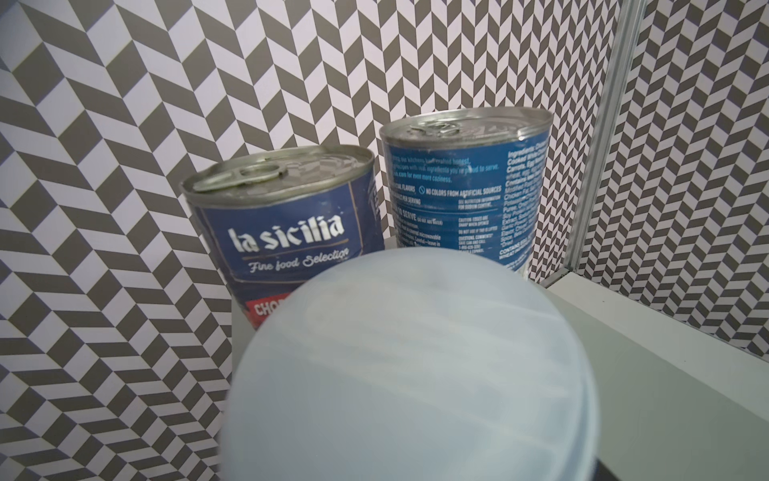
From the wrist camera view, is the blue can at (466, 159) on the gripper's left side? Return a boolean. false
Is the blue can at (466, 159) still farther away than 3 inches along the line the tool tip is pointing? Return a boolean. false
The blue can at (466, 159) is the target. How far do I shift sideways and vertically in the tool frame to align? 0.9 inches right, 2.9 inches up
